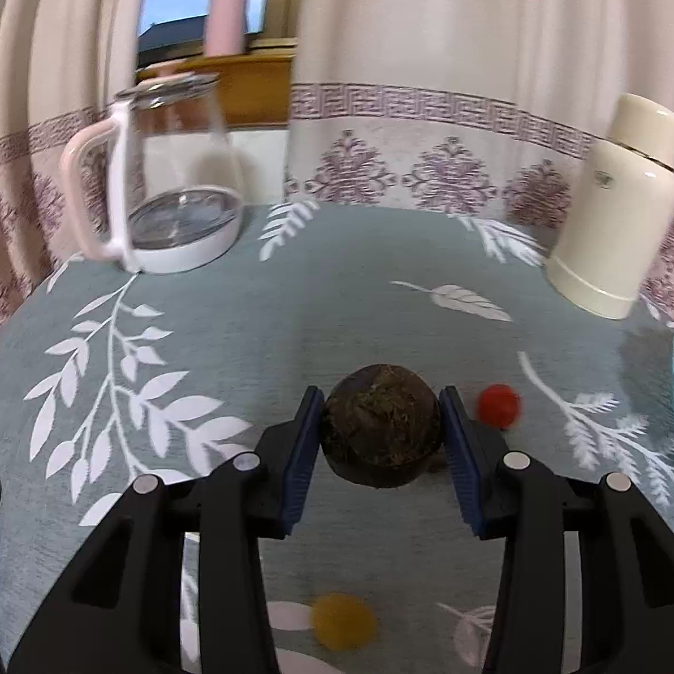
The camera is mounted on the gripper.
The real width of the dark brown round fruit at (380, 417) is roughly 0.04m.
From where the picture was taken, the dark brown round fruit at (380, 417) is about 0.10m away.
